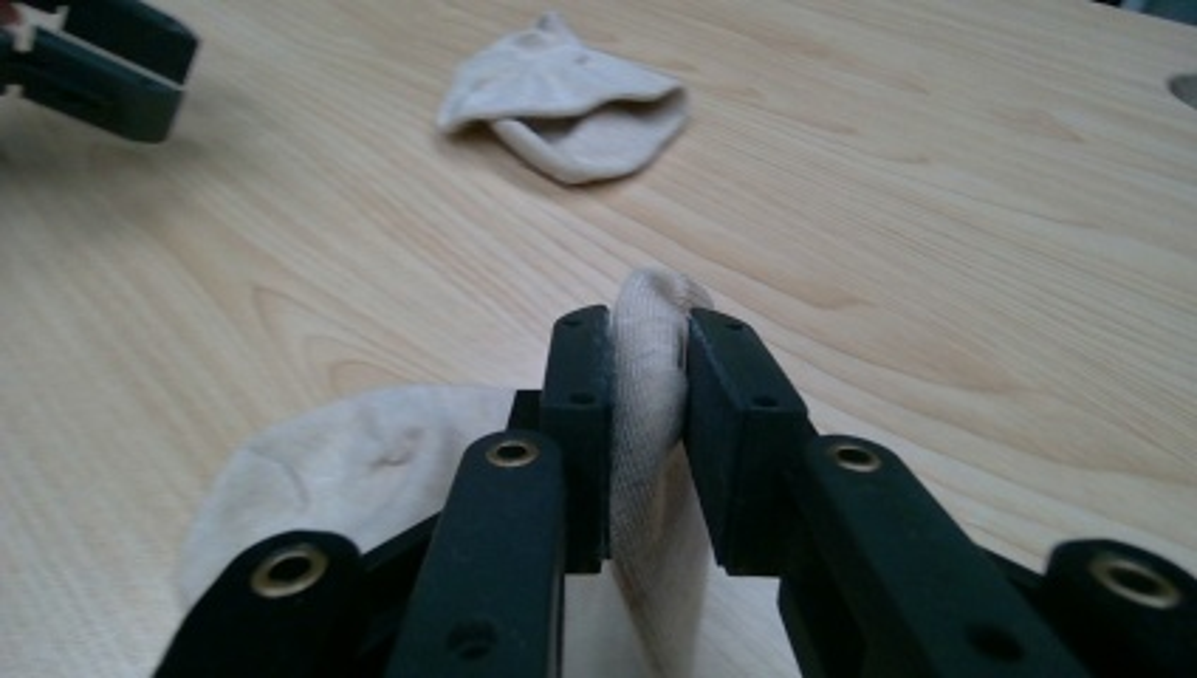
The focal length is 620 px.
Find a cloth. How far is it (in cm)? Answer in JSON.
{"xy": [580, 108], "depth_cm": 24.4}
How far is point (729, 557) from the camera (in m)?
0.080
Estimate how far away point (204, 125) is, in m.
0.263
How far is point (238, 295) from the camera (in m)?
0.198
